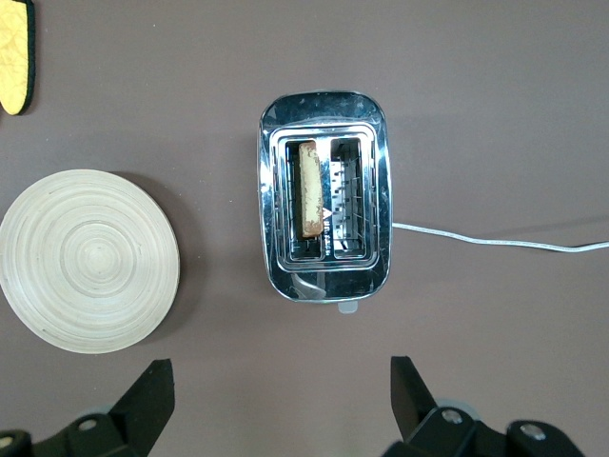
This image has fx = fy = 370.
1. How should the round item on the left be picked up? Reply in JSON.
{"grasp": "pinch the rim", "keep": "level", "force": "gentle"}
2. How far should the end effector advance along its axis to be level with the toaster @ 324,109? Report lengths in metres. Leave out the unit.
0.272
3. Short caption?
Bread in a chrome toaster
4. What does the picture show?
Seen from above, a shiny two-slot toaster with one slice of bread in it sits on a grey-brown surface, with a round off-white plate to its left, a yellow item with a dark edge in the corner and two black gripper fingers at the bottom.
5. In image terms, is the toaster @ 324,109 left of the end effector?
No.
